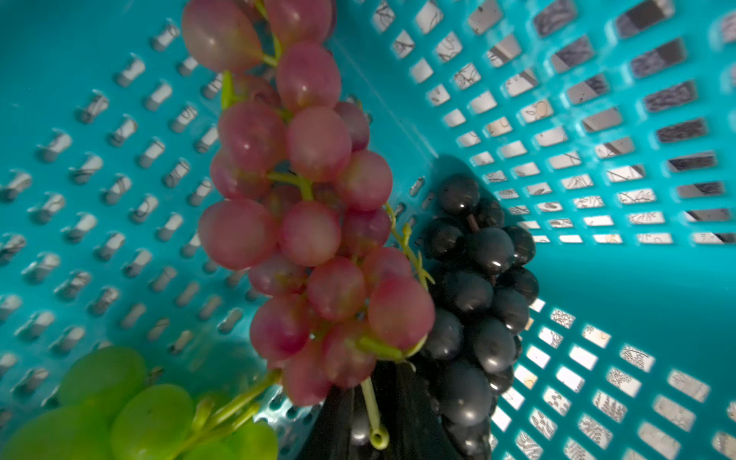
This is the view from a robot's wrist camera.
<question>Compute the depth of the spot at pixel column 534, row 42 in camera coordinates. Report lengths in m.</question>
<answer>around 0.071 meters</answer>
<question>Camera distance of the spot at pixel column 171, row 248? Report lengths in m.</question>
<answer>around 0.092 meters</answer>
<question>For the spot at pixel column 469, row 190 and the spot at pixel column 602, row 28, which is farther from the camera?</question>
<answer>the spot at pixel column 469, row 190</answer>
